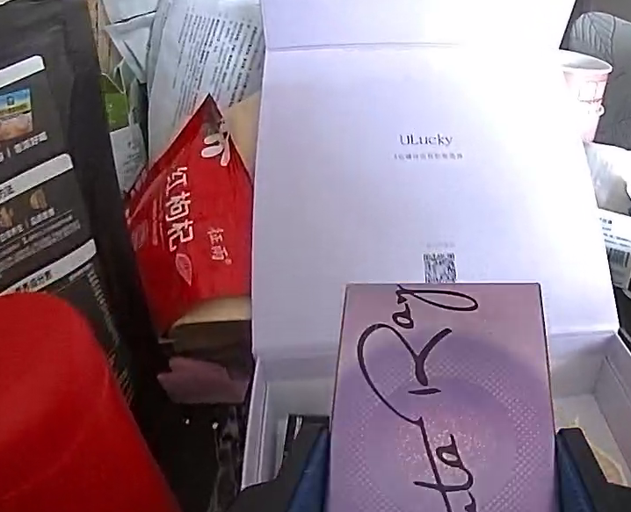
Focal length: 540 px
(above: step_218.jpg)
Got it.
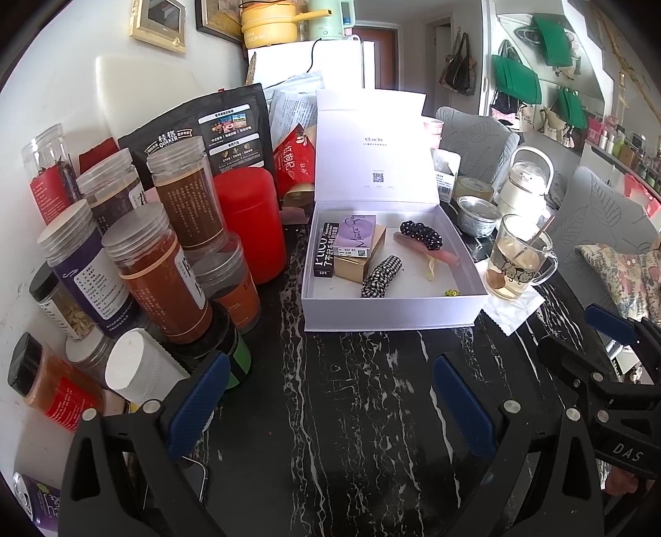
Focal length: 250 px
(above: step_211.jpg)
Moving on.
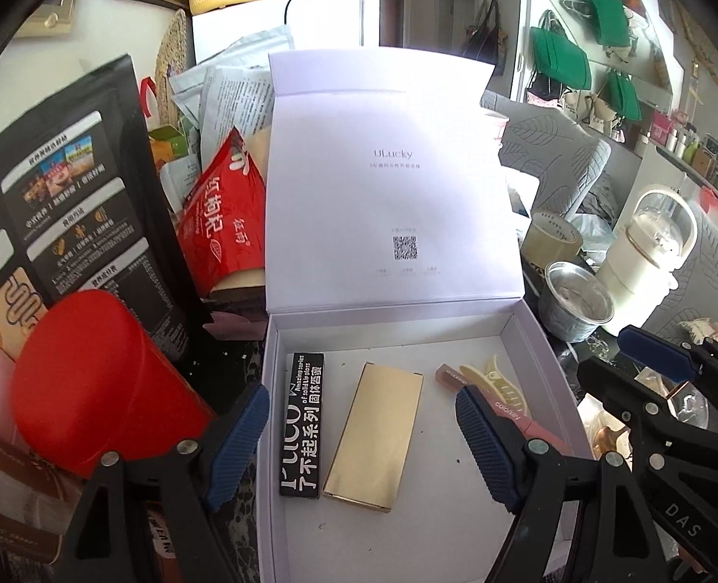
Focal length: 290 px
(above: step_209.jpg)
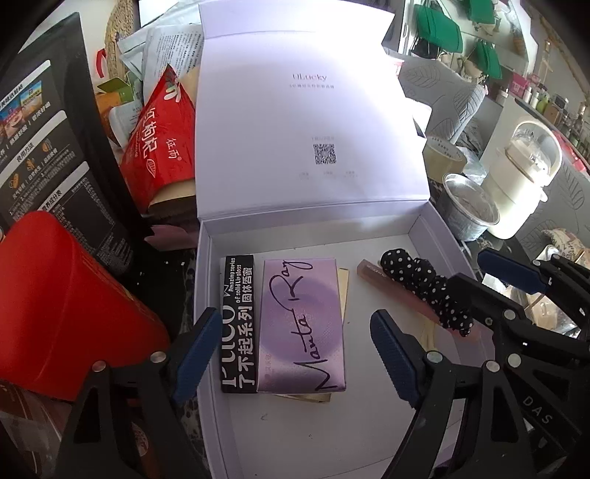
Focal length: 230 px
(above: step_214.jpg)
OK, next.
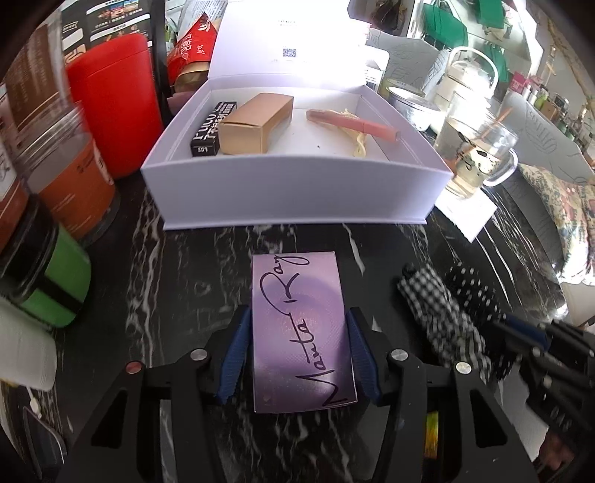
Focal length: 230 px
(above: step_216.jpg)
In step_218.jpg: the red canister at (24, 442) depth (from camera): 16.2 centimetres
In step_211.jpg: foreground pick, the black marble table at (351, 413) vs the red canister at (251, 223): the black marble table
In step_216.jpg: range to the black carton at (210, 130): 20.2 centimetres
